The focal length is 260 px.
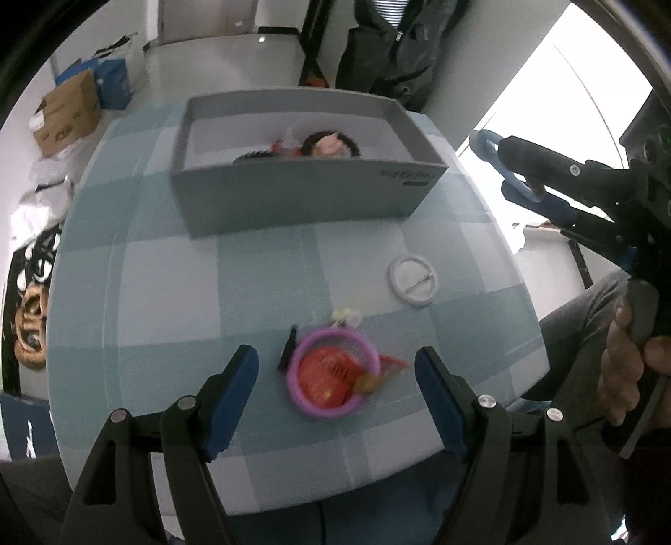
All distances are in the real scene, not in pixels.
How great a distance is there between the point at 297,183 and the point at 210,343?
10.7 cm

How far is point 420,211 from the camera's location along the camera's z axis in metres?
0.22

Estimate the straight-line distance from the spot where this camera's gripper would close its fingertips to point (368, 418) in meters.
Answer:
0.05

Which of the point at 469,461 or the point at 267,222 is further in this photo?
the point at 267,222

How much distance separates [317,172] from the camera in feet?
0.45

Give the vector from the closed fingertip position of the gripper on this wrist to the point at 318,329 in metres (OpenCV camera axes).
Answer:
(-0.010, -0.008, 0.027)

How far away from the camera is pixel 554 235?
3.764 feet

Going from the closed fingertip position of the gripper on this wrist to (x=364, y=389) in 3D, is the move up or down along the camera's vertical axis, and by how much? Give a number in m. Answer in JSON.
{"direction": "down", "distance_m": 0.020}

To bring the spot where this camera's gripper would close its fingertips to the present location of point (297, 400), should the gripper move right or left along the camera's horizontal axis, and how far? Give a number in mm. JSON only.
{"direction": "left", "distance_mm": 20}

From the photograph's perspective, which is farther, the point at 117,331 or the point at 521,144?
the point at 117,331

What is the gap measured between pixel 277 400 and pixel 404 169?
16.3 centimetres

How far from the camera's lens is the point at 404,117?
0.606ft

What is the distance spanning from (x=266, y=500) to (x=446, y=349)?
15.8 cm

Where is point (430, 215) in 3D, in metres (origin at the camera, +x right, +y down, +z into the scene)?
(0.089, -0.065, 0.222)

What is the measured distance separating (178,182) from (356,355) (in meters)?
0.14

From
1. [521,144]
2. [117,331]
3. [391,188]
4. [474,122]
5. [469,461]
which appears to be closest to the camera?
[469,461]

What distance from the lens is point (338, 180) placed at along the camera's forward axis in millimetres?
149

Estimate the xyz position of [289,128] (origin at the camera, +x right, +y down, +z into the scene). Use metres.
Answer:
(-0.040, -0.138, 0.195)

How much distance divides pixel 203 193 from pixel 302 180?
0.189 ft

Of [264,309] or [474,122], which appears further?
[474,122]

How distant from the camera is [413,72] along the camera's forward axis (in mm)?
355

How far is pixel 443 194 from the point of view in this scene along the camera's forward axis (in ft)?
0.79

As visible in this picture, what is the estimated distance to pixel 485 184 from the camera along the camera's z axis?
1.711ft

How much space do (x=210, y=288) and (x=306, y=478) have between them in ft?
0.42

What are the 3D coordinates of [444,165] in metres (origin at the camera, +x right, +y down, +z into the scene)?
(0.078, -0.086, 0.159)

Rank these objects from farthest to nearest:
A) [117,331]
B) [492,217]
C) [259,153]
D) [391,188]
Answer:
1. [492,217]
2. [259,153]
3. [391,188]
4. [117,331]

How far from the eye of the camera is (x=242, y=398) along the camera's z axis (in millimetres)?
89
